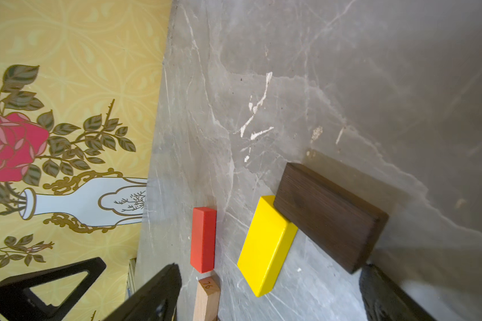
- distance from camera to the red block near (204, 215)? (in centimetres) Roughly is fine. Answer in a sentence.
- The red block appears at a camera distance of 19 centimeters.
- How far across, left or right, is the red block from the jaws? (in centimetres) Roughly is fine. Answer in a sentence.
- The left/right displacement of the red block relative to the tool tip is 6 centimeters to the left.
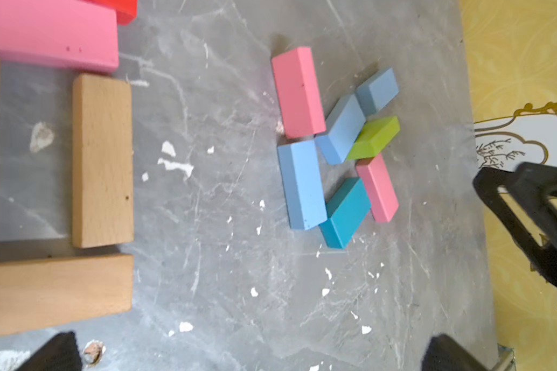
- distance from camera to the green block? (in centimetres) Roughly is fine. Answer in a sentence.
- The green block appears at a camera distance of 32 centimeters.
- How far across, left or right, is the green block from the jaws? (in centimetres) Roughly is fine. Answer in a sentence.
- The left/right displacement of the green block relative to the tool tip is 12 centimeters to the right.
